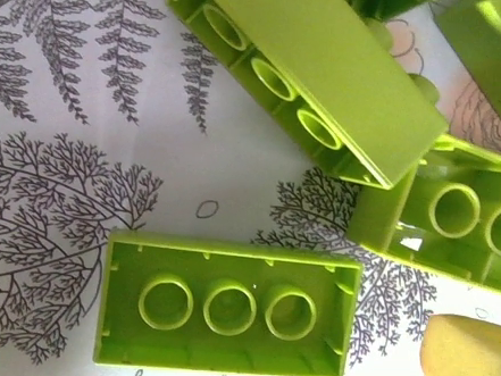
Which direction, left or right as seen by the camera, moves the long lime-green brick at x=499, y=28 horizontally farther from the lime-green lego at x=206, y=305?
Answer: Right.
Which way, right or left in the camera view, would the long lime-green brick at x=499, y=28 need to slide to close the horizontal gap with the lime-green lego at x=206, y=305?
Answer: Left.
